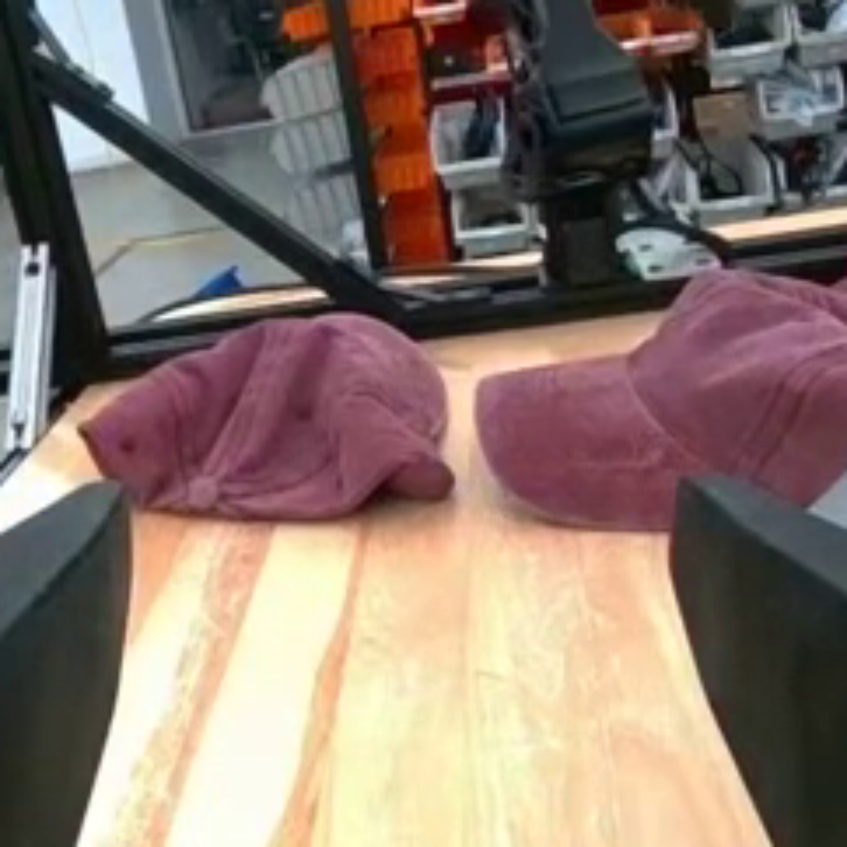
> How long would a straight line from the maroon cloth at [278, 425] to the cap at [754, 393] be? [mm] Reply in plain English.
Going straight from the maroon cloth at [278, 425] to the cap at [754, 393] covers 240 mm.
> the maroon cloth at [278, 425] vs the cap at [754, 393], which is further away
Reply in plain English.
Between the maroon cloth at [278, 425] and the cap at [754, 393], the object deeper in the scene is the maroon cloth.
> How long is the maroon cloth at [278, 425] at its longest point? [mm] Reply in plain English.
In real life, the maroon cloth at [278, 425] is about 192 mm long.
